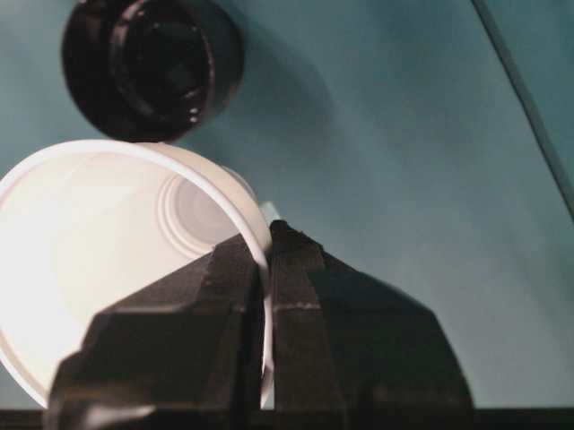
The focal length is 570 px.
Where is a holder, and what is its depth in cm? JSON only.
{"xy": [153, 67], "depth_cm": 30.2}
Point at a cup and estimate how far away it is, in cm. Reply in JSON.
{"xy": [100, 252], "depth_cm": 15.2}
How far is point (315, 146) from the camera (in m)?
0.316
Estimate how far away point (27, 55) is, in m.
0.324
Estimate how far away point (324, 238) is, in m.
0.335
